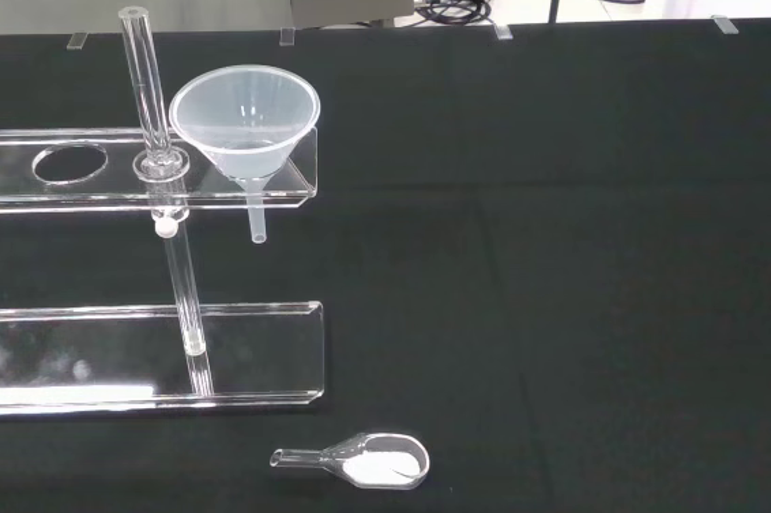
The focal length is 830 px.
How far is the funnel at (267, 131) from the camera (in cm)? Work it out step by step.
Real span ~ 7.6 cm
Edge pixels: (216, 168), (317, 96)
Span in pixels = sqrt((317 - 216)**2 + (168 - 96)**2) = 124 px
Distance = focal length * real span / span in pixels = 830 * 7.6 / 124 = 50.9 cm
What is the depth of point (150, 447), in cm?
58.6
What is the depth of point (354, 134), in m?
0.884
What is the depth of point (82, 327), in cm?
67.3
